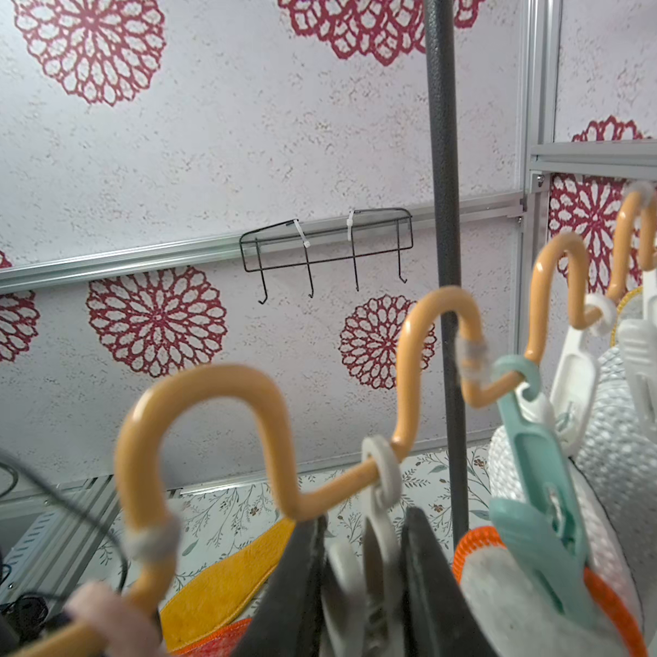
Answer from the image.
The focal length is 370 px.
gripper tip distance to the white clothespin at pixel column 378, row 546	1.3 cm
